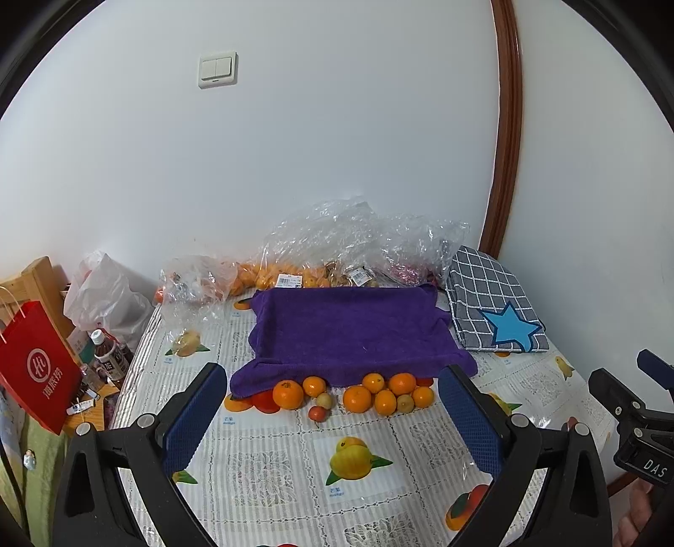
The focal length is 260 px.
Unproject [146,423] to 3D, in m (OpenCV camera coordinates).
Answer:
(-0.063, 0.044, 0.062)

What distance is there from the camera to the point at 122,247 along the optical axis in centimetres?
53.5

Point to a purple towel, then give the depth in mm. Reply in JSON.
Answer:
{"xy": [350, 333], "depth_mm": 472}

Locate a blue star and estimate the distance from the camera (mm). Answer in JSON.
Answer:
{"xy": [512, 329], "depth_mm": 457}

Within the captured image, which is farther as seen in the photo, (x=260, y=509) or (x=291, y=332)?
(x=291, y=332)

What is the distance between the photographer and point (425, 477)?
0.813 feet

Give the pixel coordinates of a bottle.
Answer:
(110,357)

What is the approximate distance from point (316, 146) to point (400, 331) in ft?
1.471

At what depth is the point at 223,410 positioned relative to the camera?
31.9cm

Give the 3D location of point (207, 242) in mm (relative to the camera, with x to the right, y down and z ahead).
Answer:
(-318, -124, 594)

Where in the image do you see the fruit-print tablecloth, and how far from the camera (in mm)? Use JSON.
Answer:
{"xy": [269, 462], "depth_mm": 263}

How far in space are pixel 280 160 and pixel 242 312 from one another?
351 mm

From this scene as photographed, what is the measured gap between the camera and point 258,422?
1.021 feet

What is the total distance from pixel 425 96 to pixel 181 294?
2.437 ft

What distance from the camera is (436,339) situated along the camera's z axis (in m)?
0.455

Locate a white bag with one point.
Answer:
(105, 295)

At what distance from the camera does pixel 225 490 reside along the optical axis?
0.721 ft

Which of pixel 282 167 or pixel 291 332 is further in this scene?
pixel 282 167

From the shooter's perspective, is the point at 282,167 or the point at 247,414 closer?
the point at 247,414

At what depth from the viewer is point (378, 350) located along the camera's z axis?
43.8 cm

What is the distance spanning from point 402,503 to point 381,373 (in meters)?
0.199

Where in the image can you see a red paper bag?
(33, 370)

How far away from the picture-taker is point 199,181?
511 millimetres
